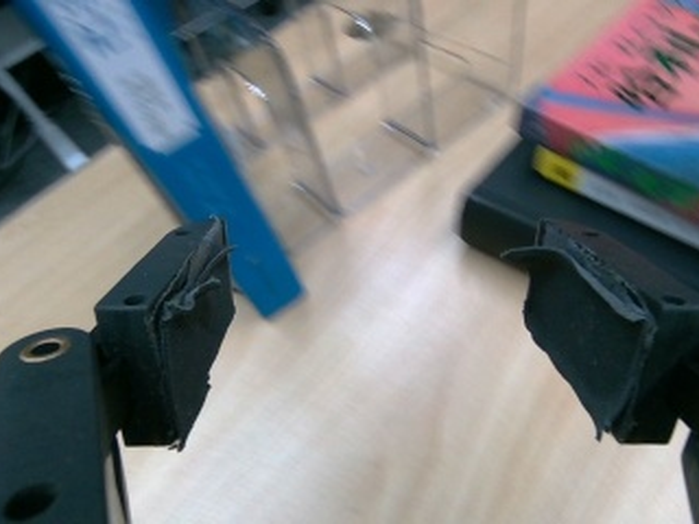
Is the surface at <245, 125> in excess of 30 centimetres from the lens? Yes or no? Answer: Yes.
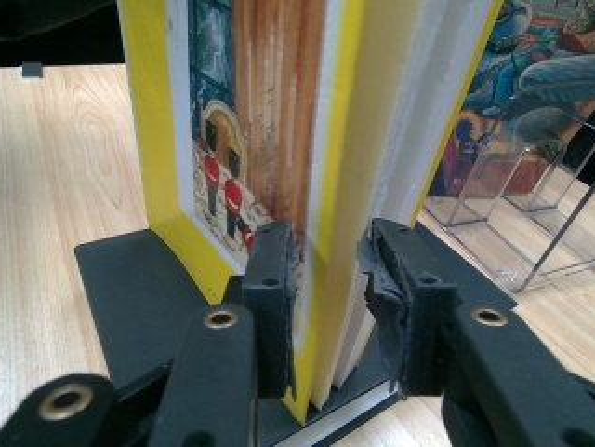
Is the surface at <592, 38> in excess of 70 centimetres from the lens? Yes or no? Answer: No.
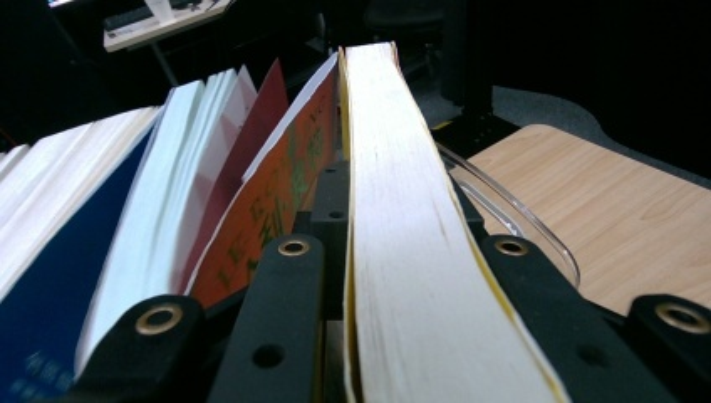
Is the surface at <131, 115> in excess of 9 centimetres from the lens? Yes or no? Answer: Yes.
